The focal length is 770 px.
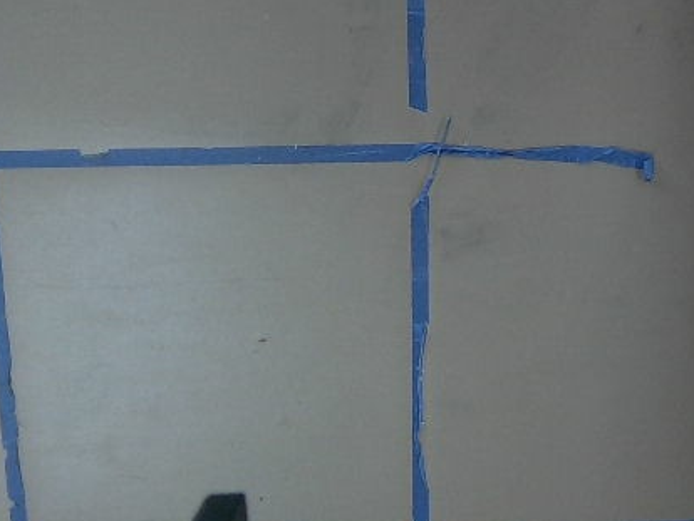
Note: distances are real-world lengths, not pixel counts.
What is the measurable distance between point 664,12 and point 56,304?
1.262 ft

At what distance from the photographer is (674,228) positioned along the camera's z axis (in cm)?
43.7

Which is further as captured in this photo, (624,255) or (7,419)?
(7,419)

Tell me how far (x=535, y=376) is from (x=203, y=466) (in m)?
0.21

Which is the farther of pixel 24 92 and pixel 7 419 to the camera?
pixel 7 419

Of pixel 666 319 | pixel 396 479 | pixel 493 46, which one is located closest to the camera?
pixel 493 46

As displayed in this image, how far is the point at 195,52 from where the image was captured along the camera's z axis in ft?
1.42

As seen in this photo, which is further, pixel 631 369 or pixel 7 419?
pixel 7 419

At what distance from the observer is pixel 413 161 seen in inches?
17.26

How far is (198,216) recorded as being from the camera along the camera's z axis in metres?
0.45

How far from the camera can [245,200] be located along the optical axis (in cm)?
45.0

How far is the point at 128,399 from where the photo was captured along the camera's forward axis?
48.2 centimetres

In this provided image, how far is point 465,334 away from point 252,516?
0.573 ft

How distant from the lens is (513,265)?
44.8 cm

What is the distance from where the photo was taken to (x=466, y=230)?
17.54 inches

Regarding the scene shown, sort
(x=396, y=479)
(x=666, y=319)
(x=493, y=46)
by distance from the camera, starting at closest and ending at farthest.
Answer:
(x=493, y=46)
(x=666, y=319)
(x=396, y=479)

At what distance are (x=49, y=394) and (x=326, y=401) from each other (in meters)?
0.16

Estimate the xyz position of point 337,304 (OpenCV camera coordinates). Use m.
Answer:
(-0.005, 0.025, 0.461)

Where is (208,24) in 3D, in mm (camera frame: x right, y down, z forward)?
(-75, -129, 428)

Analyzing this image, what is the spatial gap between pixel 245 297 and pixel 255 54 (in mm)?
139

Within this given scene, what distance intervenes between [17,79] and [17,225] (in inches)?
3.22

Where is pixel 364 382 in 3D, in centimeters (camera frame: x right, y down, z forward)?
(1.1, 7.3, 47.1)

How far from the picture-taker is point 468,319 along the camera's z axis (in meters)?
0.46
